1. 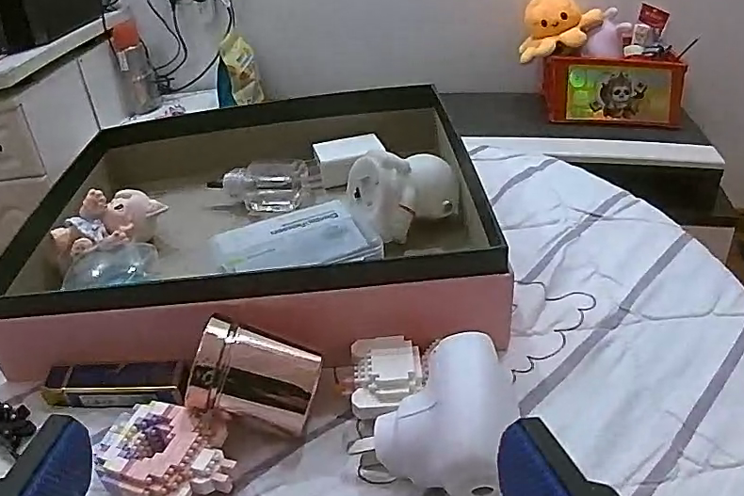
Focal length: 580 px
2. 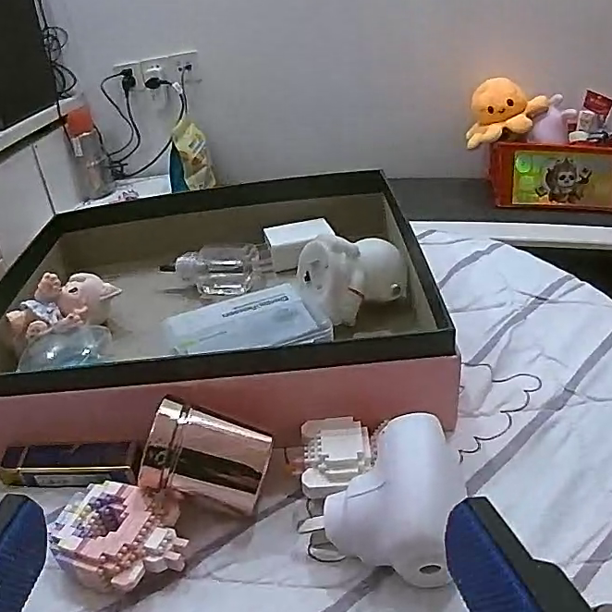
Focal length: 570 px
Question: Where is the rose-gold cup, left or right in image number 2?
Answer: left

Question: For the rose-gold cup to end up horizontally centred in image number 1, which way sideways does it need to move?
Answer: right

